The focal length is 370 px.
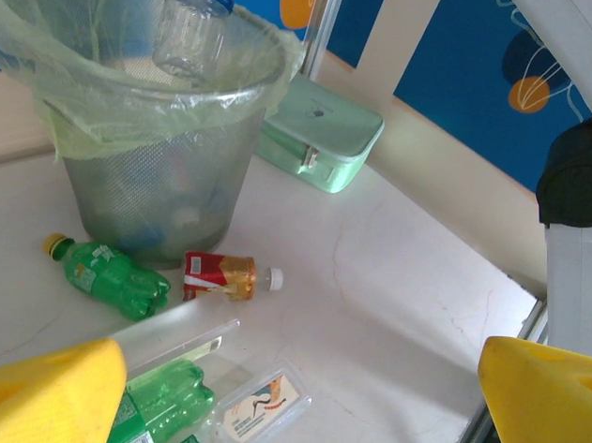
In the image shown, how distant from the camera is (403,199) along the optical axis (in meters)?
0.76

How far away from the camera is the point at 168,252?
1.568 ft

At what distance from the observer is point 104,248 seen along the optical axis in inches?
17.25

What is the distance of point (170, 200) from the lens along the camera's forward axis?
1.335ft

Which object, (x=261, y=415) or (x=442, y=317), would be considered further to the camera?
(x=442, y=317)

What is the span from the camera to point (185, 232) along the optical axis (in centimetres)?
46.5

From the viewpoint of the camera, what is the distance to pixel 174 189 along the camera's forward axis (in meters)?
0.40

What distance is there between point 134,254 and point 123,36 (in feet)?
0.91

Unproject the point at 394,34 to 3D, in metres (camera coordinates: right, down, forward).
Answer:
(0.201, -0.382, 0.745)

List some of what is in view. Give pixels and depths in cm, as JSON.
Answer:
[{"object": "tabletop", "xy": [346, 385], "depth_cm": 46.2}, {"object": "tall round translucent bucket", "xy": [155, 175], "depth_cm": 37.1}]

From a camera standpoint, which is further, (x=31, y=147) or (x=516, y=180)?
(x=516, y=180)

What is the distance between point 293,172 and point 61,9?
1.379 ft

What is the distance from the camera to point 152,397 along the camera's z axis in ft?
1.14

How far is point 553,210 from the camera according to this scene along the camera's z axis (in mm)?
314

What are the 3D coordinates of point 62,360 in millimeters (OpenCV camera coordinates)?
(-51, 30, 80)

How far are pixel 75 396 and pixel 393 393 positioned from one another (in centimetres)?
46.9

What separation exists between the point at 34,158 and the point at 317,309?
500mm

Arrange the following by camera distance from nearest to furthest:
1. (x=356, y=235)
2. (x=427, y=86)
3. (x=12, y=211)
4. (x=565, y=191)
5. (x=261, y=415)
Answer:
(x=565, y=191) → (x=261, y=415) → (x=12, y=211) → (x=356, y=235) → (x=427, y=86)
